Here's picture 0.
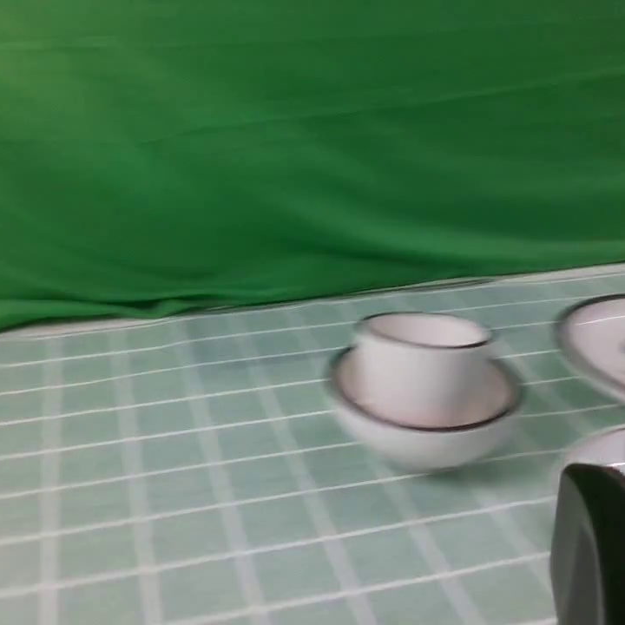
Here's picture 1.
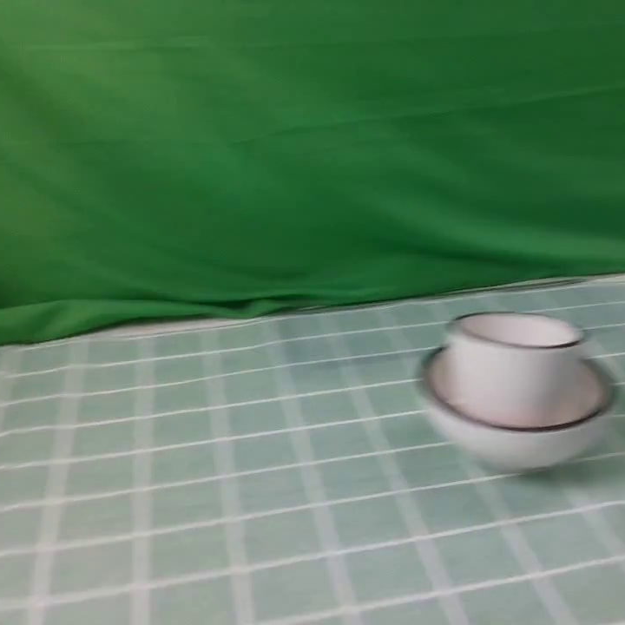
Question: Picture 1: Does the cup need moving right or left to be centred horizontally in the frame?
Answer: Left

